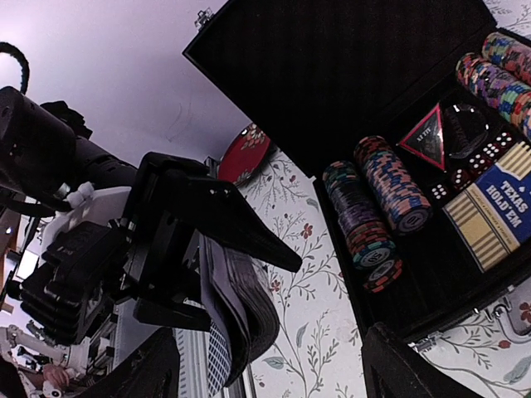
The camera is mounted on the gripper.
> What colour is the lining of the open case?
Black
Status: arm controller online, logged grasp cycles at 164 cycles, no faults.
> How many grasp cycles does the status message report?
164 cycles
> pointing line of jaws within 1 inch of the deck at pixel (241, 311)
yes
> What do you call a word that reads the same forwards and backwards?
A palindrome
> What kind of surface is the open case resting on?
It is resting on a white surface with a floral pattern.
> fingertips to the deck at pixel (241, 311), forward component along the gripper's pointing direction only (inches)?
0.6 inches
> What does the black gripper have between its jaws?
A bent stack of cards
